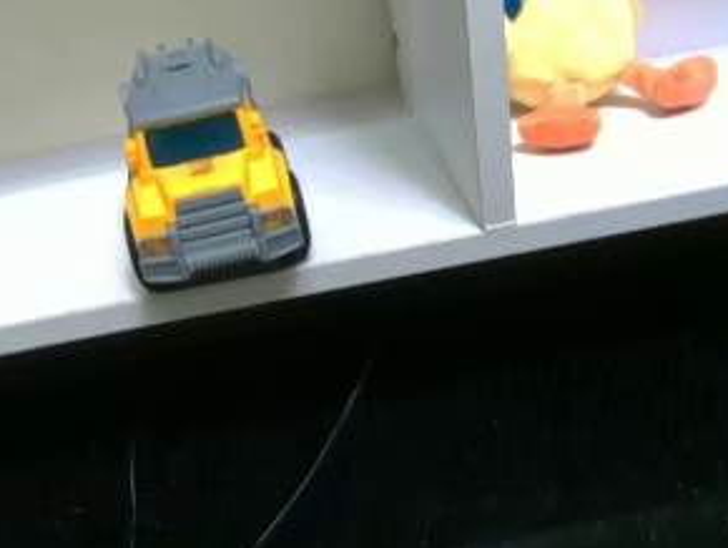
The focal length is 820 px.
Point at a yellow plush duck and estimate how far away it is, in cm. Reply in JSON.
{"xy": [571, 3], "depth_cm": 34.1}
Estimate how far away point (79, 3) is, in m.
0.429
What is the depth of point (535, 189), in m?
0.317
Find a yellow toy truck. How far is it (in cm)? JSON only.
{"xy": [214, 224], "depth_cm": 26.6}
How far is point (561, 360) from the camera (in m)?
0.382
